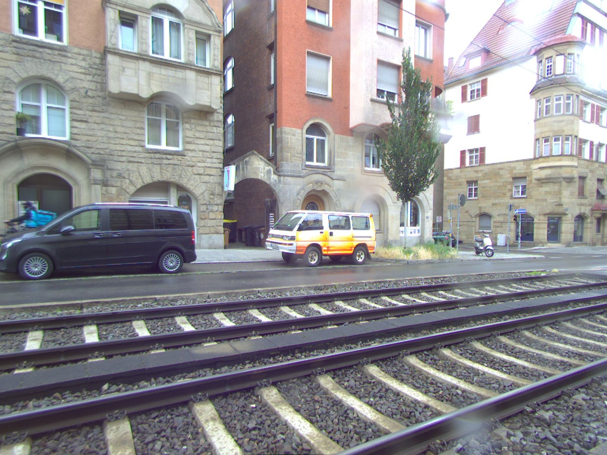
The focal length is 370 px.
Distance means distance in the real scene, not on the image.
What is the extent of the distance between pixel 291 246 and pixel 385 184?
10489 mm

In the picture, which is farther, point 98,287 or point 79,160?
point 79,160

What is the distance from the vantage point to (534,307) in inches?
298

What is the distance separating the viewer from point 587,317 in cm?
726

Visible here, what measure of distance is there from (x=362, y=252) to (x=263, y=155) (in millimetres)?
7725

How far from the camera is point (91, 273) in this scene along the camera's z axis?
970 centimetres

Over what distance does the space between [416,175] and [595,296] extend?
29.1ft

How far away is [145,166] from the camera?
1444 centimetres

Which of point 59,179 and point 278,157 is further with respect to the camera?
point 278,157

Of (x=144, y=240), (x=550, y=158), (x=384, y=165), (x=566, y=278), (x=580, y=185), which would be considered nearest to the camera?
(x=144, y=240)

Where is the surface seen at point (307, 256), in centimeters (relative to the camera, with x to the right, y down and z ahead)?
(12, 99, 1322)

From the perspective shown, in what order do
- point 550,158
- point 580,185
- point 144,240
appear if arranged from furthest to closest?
point 580,185 → point 550,158 → point 144,240

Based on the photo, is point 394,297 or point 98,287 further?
point 98,287

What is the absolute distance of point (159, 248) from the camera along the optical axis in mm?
10412

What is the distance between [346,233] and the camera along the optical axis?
46.3ft

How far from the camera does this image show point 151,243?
1016 centimetres

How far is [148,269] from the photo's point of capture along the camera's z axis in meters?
10.6

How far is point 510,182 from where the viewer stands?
36.0 m

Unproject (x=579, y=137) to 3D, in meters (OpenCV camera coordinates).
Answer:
(24.99, -7.82, 34.87)

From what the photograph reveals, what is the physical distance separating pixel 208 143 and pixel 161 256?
6.88 m

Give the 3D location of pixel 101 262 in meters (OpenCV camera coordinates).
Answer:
(-5.28, 0.87, 9.57)

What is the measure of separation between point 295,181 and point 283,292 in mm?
10880

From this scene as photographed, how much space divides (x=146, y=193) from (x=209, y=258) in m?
4.25
